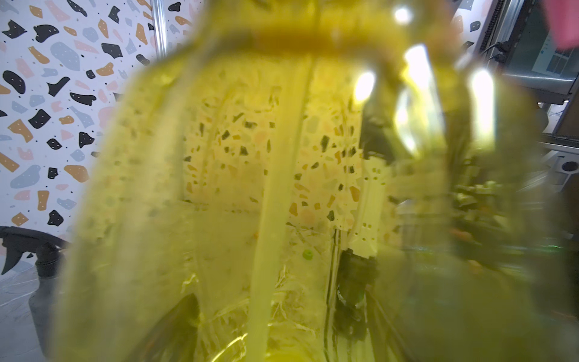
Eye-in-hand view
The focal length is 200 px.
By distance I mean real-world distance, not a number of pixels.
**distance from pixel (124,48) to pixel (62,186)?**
42.8 centimeters

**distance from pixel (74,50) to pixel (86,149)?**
24.0 centimeters

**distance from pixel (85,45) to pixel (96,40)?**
3.7 centimeters

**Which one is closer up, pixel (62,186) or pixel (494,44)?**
pixel (494,44)

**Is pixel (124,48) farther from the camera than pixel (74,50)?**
yes

